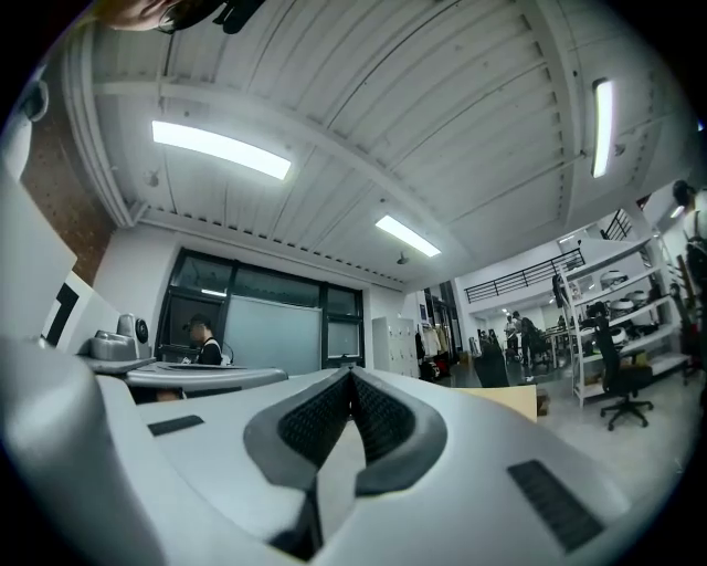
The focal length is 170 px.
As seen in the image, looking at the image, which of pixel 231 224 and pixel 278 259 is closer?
pixel 231 224

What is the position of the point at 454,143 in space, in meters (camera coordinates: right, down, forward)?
(0.916, -1.277, 1.094)

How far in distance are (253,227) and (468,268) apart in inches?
154.98

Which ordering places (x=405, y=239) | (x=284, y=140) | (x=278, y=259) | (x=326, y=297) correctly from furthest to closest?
(x=326, y=297) > (x=278, y=259) > (x=405, y=239) > (x=284, y=140)

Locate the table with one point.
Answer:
(519,399)

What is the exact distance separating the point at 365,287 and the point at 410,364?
1840 mm

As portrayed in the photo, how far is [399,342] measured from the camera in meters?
3.02

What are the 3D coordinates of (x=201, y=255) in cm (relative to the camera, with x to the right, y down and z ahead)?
(-237.3, -46.2, 208.7)

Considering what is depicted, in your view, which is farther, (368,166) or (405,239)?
(405,239)

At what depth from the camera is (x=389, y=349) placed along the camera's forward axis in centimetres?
281.3

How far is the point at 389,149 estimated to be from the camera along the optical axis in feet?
4.06

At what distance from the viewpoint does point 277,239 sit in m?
2.42

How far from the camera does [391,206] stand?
73.99 inches

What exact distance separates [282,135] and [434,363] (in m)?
5.05

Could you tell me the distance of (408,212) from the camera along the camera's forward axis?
6.495 feet

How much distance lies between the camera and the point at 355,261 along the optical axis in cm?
317.8

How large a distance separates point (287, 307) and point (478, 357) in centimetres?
284.7

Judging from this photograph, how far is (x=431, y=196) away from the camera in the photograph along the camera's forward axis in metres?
1.71
